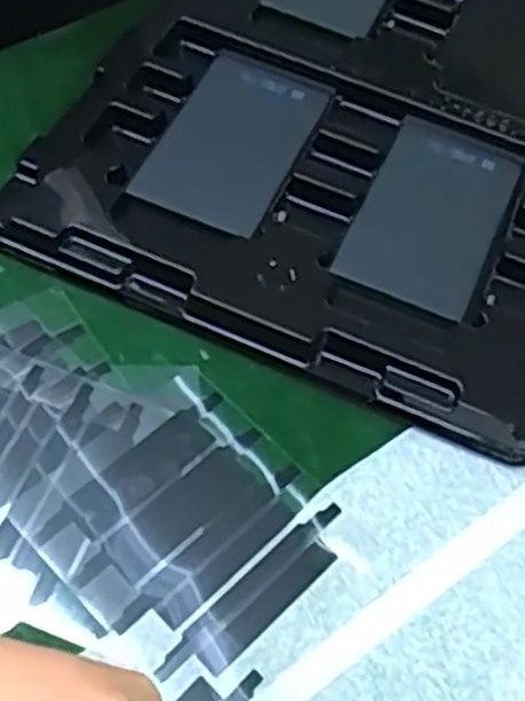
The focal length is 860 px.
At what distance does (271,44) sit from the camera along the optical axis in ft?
1.26

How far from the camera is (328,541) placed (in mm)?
280

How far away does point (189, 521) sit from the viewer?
28.0 centimetres

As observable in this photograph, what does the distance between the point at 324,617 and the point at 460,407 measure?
3.31 inches

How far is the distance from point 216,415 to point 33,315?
0.08 m

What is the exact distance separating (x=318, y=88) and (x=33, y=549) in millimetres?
222

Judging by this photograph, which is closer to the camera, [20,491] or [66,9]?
[20,491]

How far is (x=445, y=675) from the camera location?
0.858 ft

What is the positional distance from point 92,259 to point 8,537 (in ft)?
0.34

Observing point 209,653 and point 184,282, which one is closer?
point 209,653

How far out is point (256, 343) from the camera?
307mm

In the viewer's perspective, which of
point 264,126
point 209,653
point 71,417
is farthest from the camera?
point 264,126

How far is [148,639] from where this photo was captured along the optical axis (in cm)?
25.9

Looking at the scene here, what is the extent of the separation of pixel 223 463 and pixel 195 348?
1.84 inches

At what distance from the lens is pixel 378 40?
1.289 ft

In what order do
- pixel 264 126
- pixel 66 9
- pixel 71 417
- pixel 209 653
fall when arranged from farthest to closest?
pixel 66 9 → pixel 264 126 → pixel 71 417 → pixel 209 653

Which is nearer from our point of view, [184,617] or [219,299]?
[184,617]

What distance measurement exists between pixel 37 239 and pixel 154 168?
0.184ft

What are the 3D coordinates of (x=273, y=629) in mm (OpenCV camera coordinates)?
(4, 86, 264)

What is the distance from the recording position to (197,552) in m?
0.28

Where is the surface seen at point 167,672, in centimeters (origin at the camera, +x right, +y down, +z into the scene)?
(-2.8, 9.6, 25.5)

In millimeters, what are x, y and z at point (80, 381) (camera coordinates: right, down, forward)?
(-64, 11, 303)

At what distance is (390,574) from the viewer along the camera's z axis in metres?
0.28
